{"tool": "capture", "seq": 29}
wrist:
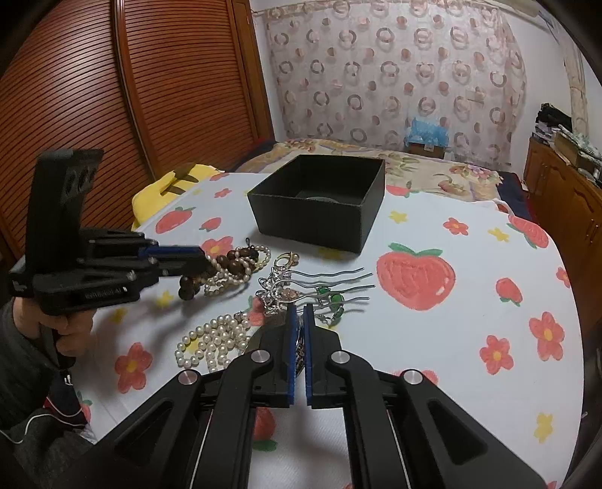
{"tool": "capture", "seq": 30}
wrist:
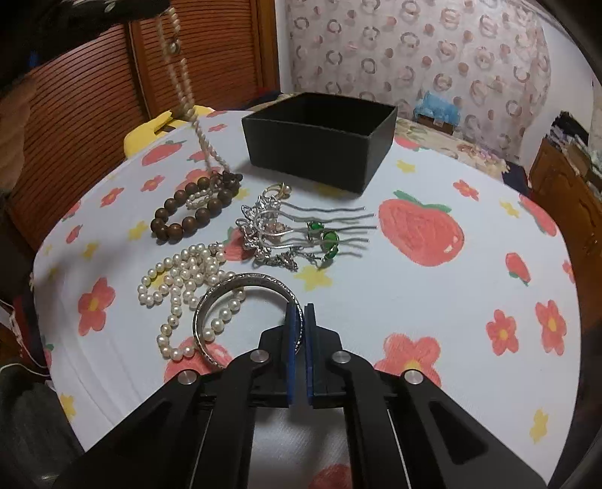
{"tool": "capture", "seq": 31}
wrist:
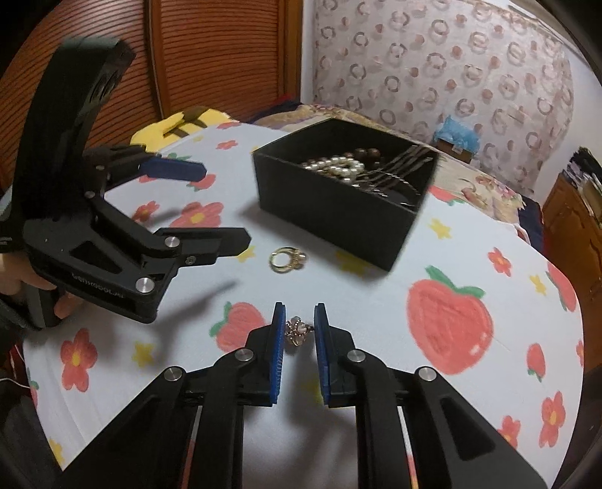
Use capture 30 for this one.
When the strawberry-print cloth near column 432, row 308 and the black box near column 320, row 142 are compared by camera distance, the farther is the black box.
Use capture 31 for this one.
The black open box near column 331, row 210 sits 15.7 centimeters from the camera.
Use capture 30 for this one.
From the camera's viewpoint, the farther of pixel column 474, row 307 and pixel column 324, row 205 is pixel column 324, row 205.
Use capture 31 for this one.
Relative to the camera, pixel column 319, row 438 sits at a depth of 9.3 centimeters.
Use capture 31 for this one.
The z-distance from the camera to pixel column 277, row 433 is 9.5 centimeters.
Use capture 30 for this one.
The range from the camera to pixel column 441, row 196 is 19.7 centimeters.
